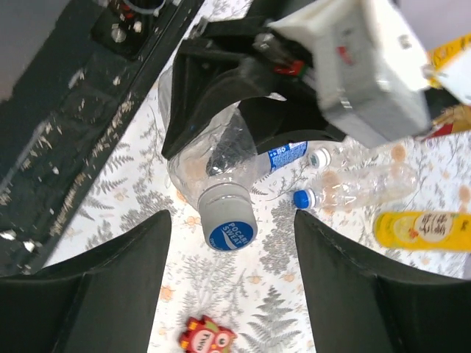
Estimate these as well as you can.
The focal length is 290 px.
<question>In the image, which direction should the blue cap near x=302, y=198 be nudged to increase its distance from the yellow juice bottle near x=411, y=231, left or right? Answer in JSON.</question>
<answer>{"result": "left"}</answer>
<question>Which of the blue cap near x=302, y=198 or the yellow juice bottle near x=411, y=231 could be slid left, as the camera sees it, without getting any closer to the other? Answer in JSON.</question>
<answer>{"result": "the blue cap"}</answer>
